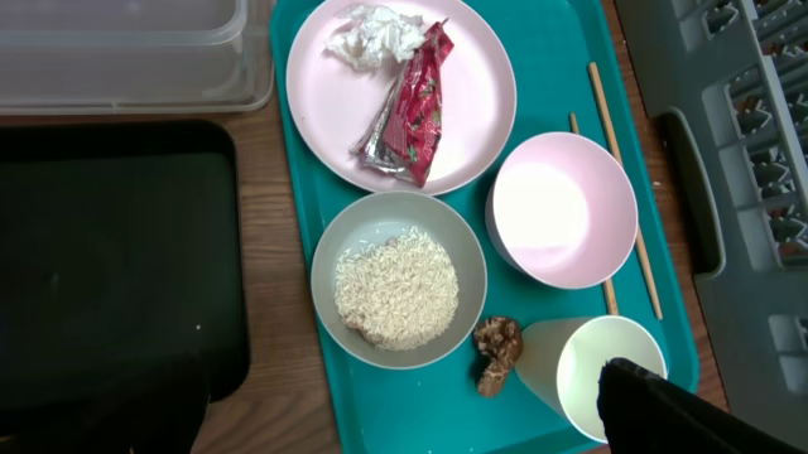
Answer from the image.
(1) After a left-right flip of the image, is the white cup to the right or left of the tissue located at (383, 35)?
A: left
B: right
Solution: A: left
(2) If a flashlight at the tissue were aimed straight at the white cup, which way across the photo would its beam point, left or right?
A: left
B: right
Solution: B: right
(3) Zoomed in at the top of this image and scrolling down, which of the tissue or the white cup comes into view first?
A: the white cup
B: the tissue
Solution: B: the tissue
